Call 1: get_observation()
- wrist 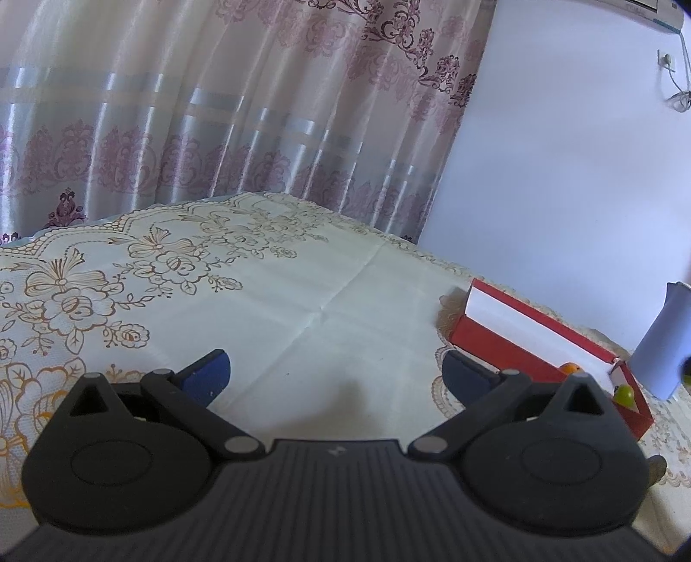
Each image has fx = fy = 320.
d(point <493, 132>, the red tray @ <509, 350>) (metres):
1.160
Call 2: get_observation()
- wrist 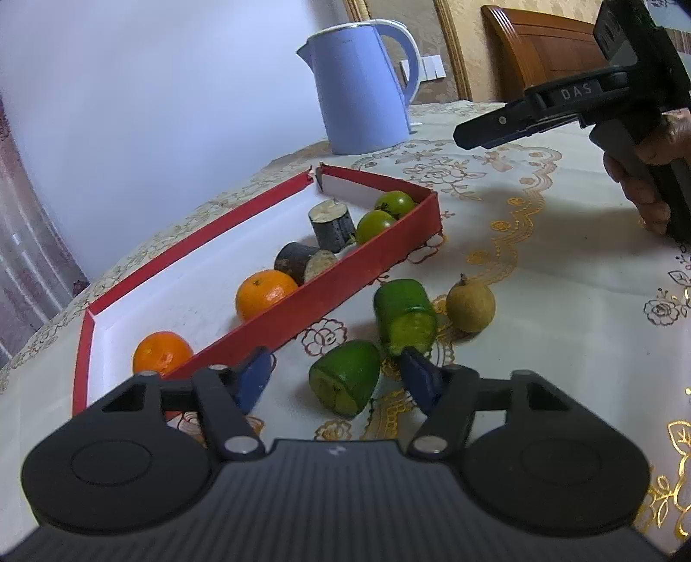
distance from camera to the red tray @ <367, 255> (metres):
0.215
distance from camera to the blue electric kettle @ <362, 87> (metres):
0.467
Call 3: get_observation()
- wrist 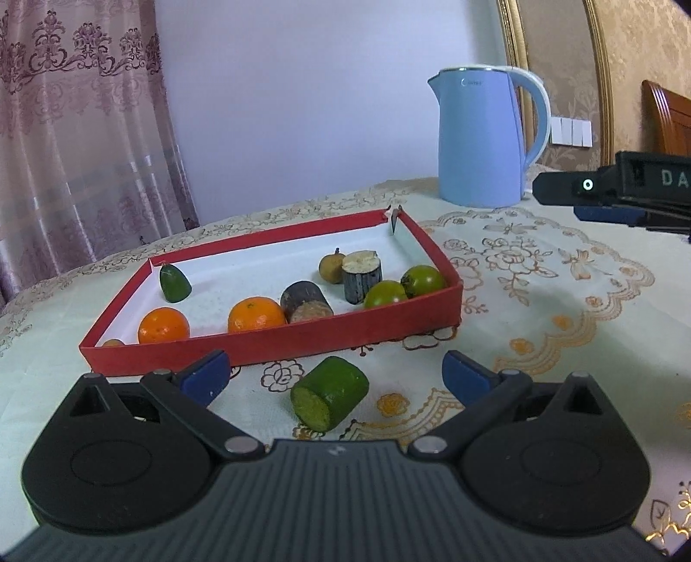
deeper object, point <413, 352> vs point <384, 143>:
point <384, 143>
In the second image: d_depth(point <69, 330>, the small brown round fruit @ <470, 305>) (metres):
0.151
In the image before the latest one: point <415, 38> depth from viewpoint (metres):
0.875
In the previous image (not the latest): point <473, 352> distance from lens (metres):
0.161
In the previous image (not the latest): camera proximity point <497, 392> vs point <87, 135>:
point <497, 392>
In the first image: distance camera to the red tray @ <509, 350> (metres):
0.300
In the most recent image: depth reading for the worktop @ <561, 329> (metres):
0.207
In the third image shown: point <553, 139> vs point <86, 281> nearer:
point <86, 281>
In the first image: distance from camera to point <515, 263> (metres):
1.134
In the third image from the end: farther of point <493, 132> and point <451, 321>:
point <493, 132>
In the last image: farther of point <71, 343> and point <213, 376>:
point <71, 343>
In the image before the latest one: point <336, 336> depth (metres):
0.201
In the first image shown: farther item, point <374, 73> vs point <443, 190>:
point <443, 190>
